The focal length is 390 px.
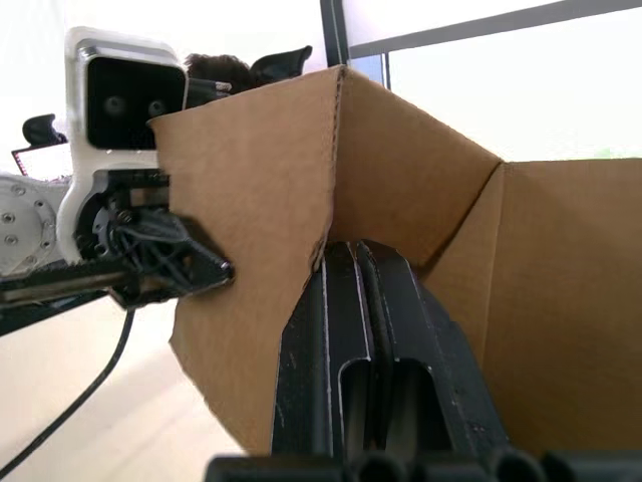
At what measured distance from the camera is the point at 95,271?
15.2 cm

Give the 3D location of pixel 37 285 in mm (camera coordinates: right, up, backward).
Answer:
(-101, -15, -139)

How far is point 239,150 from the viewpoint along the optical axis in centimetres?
10.6

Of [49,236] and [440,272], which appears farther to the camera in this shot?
[49,236]

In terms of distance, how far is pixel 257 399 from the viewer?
0.351 ft

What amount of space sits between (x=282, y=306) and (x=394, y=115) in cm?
5.3

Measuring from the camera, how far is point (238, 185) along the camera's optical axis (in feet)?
0.359

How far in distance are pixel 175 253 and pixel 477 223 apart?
0.322ft

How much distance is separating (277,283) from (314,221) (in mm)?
22

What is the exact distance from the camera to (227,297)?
0.121 m

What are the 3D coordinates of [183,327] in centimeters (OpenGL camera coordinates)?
(-5.5, -3.3, -15.5)

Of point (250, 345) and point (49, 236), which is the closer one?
point (250, 345)

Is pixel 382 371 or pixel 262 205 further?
pixel 262 205

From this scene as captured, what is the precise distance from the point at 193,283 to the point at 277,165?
2.14 inches

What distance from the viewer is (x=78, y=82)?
0.148 m

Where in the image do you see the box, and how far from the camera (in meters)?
(261, 180), 0.099 meters

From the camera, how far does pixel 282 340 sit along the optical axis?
0.068 metres

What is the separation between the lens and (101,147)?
0.524 ft
